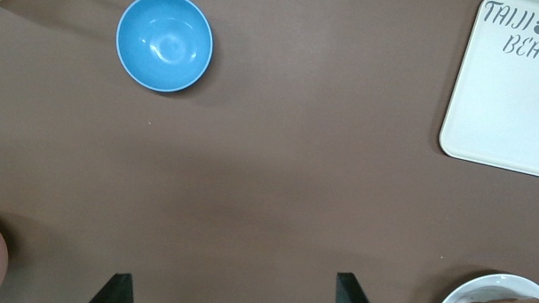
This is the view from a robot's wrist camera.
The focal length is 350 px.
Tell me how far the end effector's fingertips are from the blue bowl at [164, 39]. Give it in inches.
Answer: That's about 17.2 inches.
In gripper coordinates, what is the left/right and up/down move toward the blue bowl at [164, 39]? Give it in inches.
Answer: Go 5.1 inches to the left and 7.7 inches up.
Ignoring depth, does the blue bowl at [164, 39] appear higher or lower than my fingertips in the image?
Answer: In the image, the blue bowl at [164, 39] appears higher than the fingertips.
